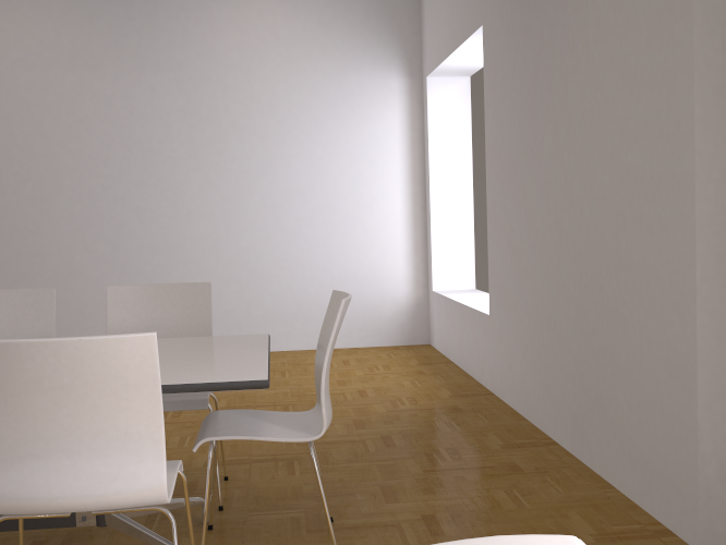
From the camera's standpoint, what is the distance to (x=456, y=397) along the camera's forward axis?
638 centimetres

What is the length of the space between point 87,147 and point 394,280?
3.01 m

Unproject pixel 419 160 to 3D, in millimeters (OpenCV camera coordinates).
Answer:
(522, -1037, 8972)

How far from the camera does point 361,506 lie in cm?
403

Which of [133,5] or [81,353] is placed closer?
[81,353]

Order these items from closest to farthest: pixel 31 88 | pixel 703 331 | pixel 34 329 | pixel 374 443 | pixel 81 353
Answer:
pixel 81 353 → pixel 703 331 → pixel 34 329 → pixel 374 443 → pixel 31 88

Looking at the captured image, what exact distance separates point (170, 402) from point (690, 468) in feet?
6.76

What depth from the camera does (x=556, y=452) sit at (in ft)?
15.8

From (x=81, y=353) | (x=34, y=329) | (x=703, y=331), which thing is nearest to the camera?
(x=81, y=353)

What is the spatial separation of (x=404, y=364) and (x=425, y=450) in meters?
2.93

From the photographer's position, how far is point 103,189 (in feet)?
28.6

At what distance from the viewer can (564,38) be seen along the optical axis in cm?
466

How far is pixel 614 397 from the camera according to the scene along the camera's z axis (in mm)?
4139

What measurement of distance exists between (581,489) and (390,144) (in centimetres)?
529

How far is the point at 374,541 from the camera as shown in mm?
3590

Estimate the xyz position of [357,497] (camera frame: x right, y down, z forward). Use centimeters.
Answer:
(-3, 97, 416)

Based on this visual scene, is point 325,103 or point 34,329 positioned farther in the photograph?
point 325,103

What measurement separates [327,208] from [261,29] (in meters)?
1.72

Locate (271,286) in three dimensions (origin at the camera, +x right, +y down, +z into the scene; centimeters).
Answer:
(-84, 13, 890)

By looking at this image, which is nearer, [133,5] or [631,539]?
[631,539]

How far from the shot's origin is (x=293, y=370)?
25.6 feet

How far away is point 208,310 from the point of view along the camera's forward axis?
447cm

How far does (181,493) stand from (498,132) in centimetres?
304
